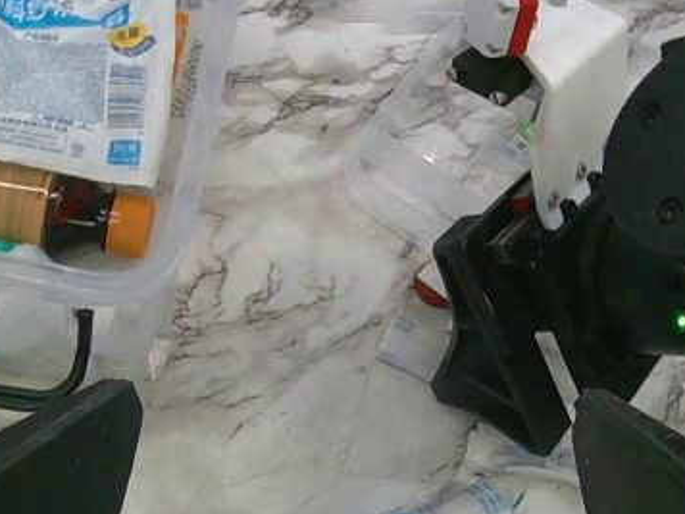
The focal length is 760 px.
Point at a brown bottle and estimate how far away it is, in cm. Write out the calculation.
Pixel: (14, 203)
Edge pixels: (15, 241), (32, 168)
Size in pixels = √((32 − 15)² + (241 − 168)²) = 75 px
Real size ≈ 3.1 cm
Distance = focal length × real size ÷ size in pixels = 760 × 3.1 ÷ 75 = 31.4 cm
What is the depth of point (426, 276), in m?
0.40
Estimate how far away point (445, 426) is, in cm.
37.5
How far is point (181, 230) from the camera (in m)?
0.24
